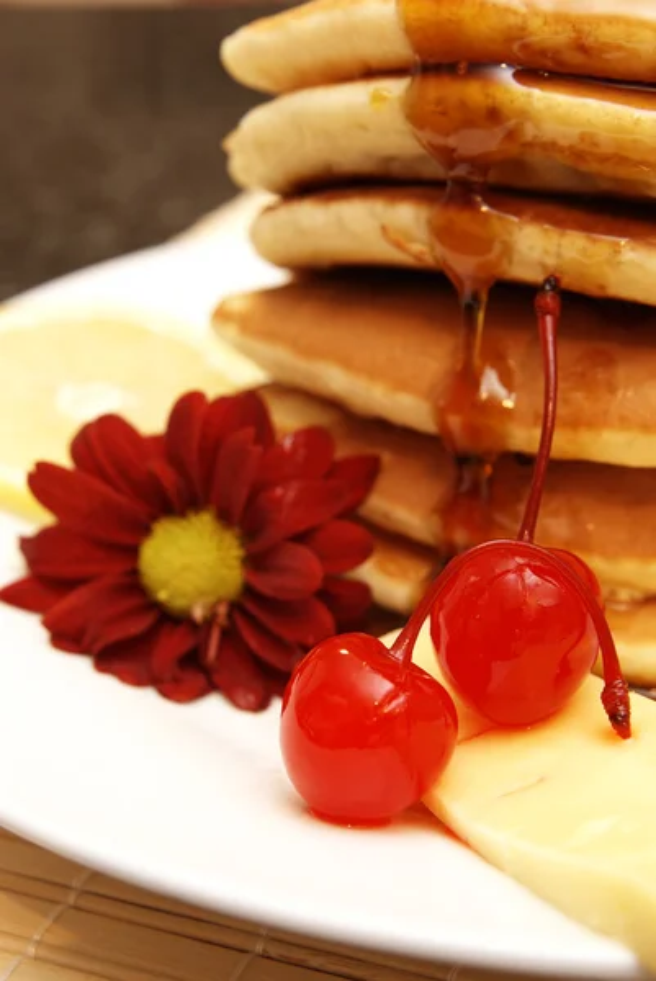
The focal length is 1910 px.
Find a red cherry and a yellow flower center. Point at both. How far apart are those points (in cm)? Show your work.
Red cherry: pixel (525, 605), depth ≈ 20.2 cm
Yellow flower center: pixel (192, 564), depth ≈ 23.8 cm
Difference across the image ≈ 3.8 cm
Depth difference = 23.8 - 20.2 = 3.6 cm
Distance = √(difference across the image² + depth difference²) = √(3.8² + 3.6²) = 5.2 cm
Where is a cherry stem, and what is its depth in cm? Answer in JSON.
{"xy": [550, 398], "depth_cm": 22.0}
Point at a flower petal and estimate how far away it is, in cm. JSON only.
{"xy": [89, 504], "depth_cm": 24.4}
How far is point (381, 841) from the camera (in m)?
0.19
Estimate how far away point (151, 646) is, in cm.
23.7
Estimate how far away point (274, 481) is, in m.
0.24
